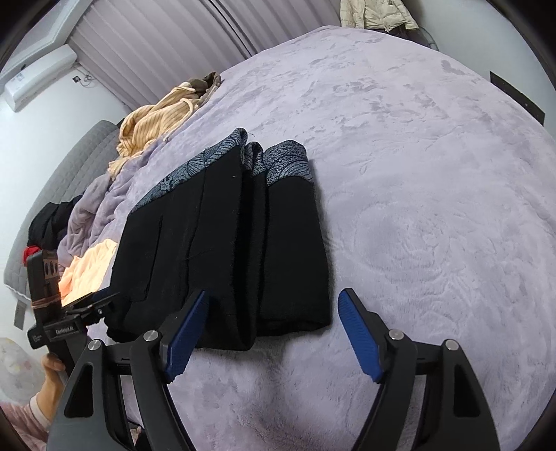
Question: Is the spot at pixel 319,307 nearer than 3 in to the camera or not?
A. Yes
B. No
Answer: B. No

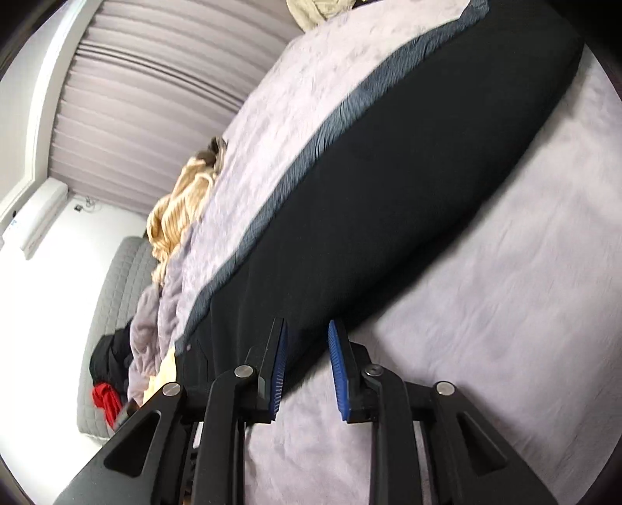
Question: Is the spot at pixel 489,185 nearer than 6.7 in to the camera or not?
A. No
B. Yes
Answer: B. Yes

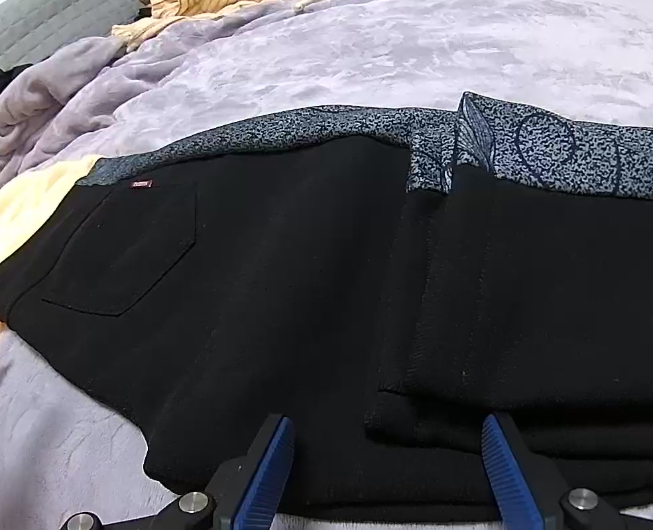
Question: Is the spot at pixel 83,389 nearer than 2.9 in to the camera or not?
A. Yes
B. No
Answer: B. No

